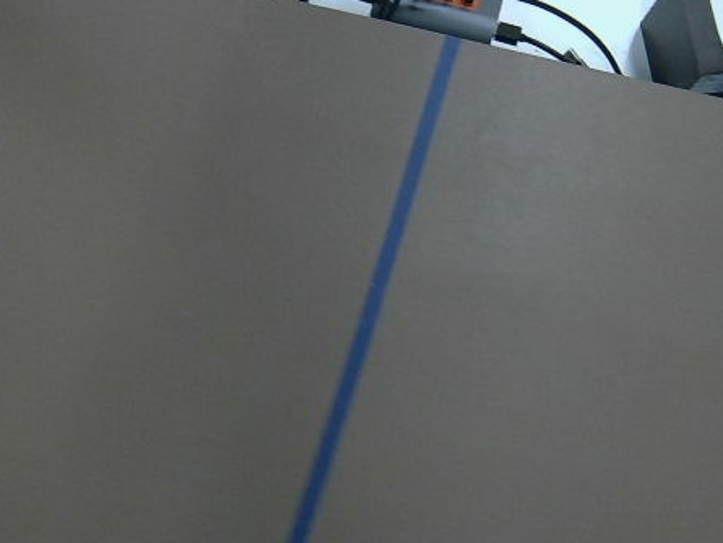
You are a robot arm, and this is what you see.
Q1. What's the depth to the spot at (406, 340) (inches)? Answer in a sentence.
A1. The camera is separated from the spot at (406, 340) by 16.9 in.

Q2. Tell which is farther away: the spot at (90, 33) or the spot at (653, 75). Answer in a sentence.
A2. Of the spot at (90, 33) and the spot at (653, 75), the one with the larger depth is the spot at (653, 75).

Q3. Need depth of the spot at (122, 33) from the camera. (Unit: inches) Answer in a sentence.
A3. Relative to the camera, the spot at (122, 33) sits at a depth of 18.5 in.

